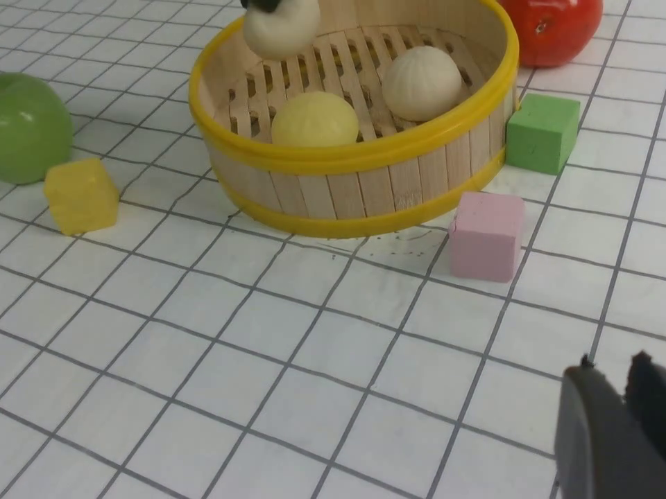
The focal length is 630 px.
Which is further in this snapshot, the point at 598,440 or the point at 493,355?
the point at 493,355

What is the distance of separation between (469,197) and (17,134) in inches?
12.66

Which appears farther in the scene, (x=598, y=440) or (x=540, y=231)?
(x=540, y=231)

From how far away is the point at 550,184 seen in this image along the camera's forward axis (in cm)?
39.4

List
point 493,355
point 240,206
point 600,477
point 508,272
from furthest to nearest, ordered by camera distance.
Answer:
point 240,206 > point 508,272 > point 493,355 > point 600,477

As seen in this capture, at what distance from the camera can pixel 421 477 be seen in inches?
10.97

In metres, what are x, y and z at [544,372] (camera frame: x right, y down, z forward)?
(0.104, 0.060, 0.303)

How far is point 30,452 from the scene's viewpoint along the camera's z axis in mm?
328

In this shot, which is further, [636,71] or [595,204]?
[636,71]

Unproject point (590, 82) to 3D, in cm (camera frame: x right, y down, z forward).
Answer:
(18.9, -12.4, 46.0)

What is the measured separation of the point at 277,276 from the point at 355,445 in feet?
0.404

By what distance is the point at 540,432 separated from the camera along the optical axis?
0.282 m

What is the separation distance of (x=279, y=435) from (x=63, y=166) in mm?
255

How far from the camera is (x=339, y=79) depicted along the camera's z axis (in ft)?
1.558

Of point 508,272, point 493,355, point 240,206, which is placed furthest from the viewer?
point 240,206

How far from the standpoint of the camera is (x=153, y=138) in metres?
0.514

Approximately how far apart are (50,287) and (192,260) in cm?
9.2

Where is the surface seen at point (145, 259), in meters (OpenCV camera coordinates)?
(-0.121, 0.007, 0.414)

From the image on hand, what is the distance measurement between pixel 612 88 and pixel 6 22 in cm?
65.1

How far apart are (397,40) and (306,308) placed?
25.1 centimetres

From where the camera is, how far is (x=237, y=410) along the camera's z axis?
32.2cm

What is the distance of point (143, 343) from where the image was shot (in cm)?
36.5

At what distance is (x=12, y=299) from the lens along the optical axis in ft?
1.350
